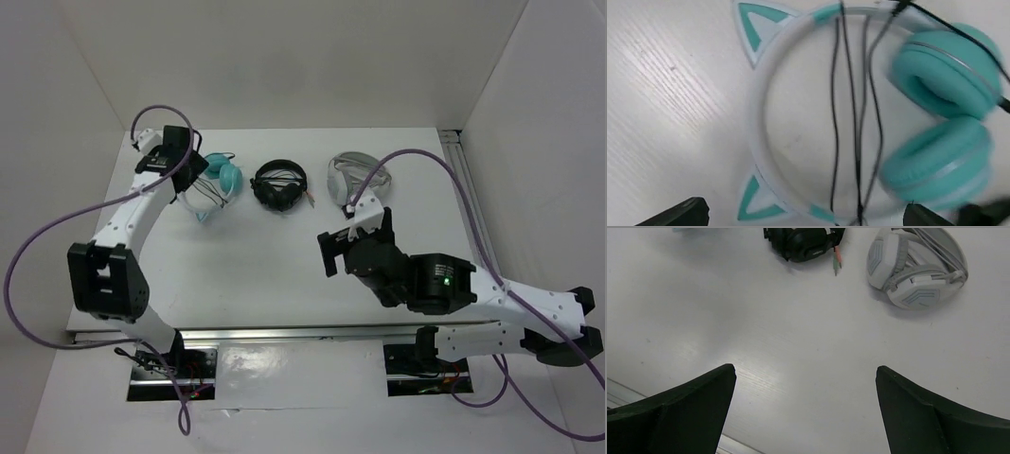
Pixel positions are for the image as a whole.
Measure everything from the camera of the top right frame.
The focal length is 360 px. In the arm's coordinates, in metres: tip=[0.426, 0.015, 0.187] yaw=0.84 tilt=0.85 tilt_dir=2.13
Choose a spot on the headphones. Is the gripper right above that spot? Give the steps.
Headphones: at (761, 119)
Where the gripper would land: (757, 176)
Error right in the image: about 0.005 m
Error up in the image: about 0.045 m
Image right, in the arm's axes = (cos(yaw), sin(yaw)) = (cos(0.84), sin(0.84)) = (0.667, 0.745)
Image up, in the arm's axes = (-sin(yaw), cos(yaw)) = (-0.745, 0.667)
Move = error right * image right + error up * image up = 0.005 * (0.667, 0.745) + 0.045 * (-0.745, 0.667) = (-0.030, 0.034) m
Goal = tip + move = (0.426, 0.015) + (-0.030, 0.034) = (0.396, 0.049) m
Length of the move = sqrt((-0.030)^2 + 0.034^2) = 0.045 m
Lined up (within 0.02 m)? 0.045 >= 0.02, so no
